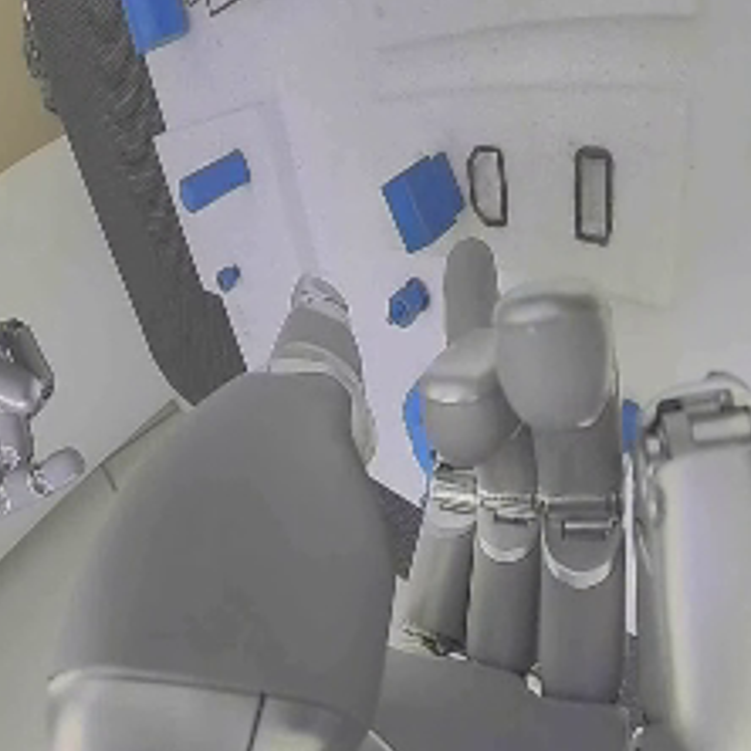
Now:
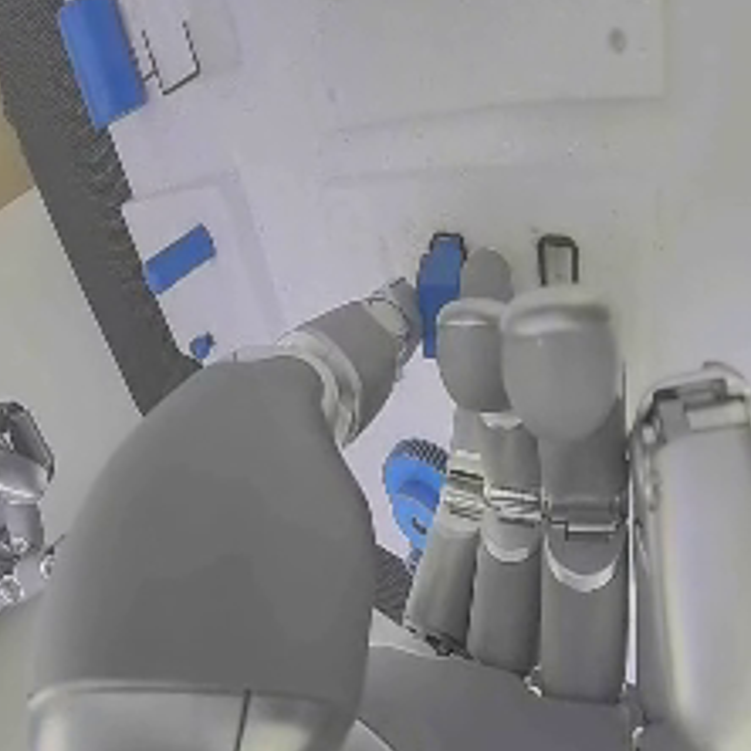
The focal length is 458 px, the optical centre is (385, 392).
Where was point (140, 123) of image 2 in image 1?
[180, 51]
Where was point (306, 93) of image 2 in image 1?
[354, 12]
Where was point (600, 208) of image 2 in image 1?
[635, 123]
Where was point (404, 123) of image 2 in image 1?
[450, 40]
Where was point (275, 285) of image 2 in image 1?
[308, 210]
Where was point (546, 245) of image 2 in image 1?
[582, 157]
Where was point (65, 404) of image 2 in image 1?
[79, 353]
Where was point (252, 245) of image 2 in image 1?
[287, 170]
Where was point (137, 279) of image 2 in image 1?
[163, 213]
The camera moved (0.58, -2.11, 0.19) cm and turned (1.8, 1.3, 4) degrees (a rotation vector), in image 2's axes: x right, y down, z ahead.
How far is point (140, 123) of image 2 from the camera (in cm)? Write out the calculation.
In image 1: (180, 51)
Lens distortion: too large to triangulate
Estimated depth ≈ 23.8 cm
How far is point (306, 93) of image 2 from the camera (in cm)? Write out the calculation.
In image 1: (354, 12)
Lens distortion: too large to triangulate
Estimated depth ≈ 14.7 cm
